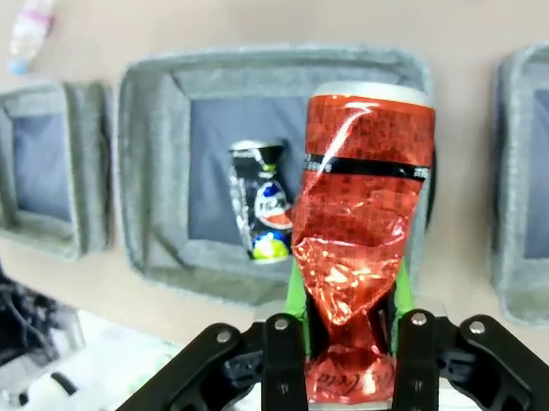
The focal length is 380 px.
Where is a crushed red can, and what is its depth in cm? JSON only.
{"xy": [369, 143], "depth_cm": 13.0}
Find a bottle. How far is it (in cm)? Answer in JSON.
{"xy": [34, 20], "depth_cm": 39.7}
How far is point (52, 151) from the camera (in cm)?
44.8
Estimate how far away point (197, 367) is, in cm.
9.7
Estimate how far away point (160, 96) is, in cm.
37.4
